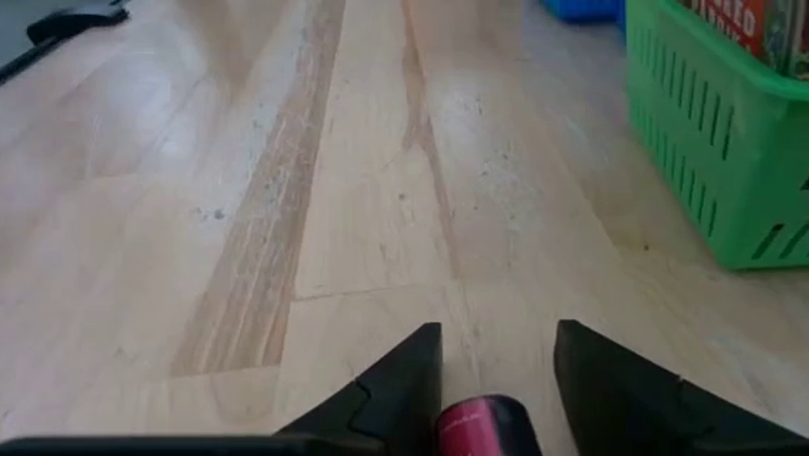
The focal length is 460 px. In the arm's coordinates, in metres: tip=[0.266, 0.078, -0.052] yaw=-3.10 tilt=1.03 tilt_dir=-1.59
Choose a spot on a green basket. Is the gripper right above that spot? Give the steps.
Green basket: pixel (783, 151)
Going straight down, the gripper lands at: (492, 358)
Gap right in the image ~ 0.064 m
Gap up in the image ~ 0.034 m
Image right, in the arm's axes = (cos(yaw), sin(yaw)) = (cos(-3.10), sin(-3.10)) = (-0.999, -0.042)
Image up, in the arm's axes = (-sin(yaw), cos(yaw)) = (0.042, -0.999)
Move = gap right * image right + gap up * image up = 0.064 * (-0.999, -0.042) + 0.034 * (0.042, -0.999) = (-0.063, -0.037) m
New position = tip + move = (0.266, 0.078) + (-0.063, -0.037) = (0.203, 0.041) m
Length of the move = sqrt((-0.063)**2 + (-0.037)**2) = 0.073 m
Lined up (within 0.02 m)? 0.073 >= 0.02, so no
